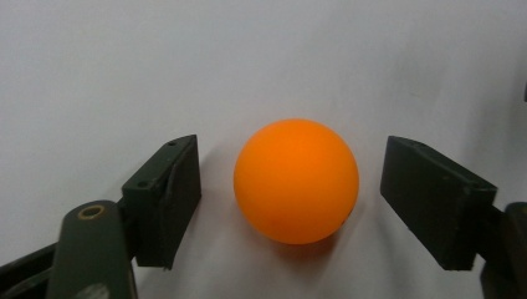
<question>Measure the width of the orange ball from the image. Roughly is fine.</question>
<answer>4 cm.</answer>
